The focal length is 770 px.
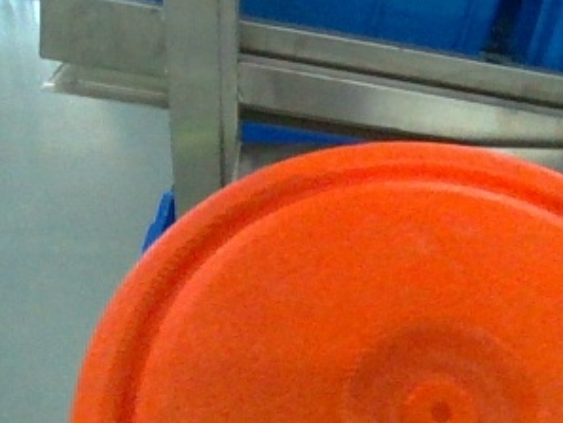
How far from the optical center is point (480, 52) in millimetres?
856

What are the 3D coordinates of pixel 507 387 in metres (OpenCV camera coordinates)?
(0.021, 0.017, 0.070)

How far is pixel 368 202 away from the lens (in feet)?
0.238

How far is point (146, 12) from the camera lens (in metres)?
0.734

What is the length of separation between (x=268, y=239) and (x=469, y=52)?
0.828m

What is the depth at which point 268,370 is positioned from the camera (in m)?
0.071

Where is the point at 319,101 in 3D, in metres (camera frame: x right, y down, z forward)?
(0.036, -0.105, 0.742)

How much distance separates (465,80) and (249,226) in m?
0.741

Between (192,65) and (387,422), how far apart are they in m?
0.666

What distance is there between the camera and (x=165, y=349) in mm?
70

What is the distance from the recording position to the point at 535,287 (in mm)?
71

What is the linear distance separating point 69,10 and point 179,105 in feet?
0.449

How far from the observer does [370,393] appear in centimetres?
7.1

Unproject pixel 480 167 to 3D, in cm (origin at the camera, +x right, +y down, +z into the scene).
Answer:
(1.9, -0.4, 7.3)

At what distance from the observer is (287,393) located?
0.070 metres

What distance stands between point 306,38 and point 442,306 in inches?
28.09

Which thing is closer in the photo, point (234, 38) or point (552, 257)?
point (552, 257)

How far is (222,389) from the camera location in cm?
7.0
